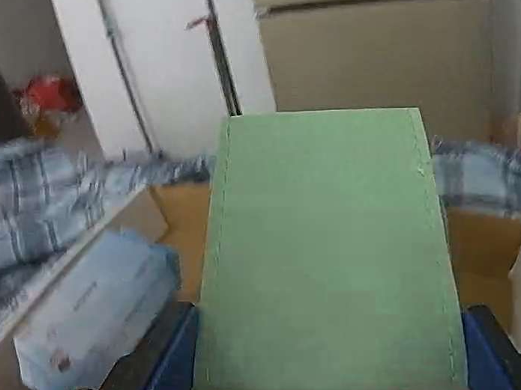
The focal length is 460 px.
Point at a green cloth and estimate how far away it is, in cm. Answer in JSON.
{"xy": [329, 291], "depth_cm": 11.8}
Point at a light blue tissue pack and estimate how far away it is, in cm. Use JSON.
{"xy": [104, 301], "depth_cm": 16.9}
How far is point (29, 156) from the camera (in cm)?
39.0
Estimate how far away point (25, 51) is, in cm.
254.6
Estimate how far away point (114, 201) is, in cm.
32.8
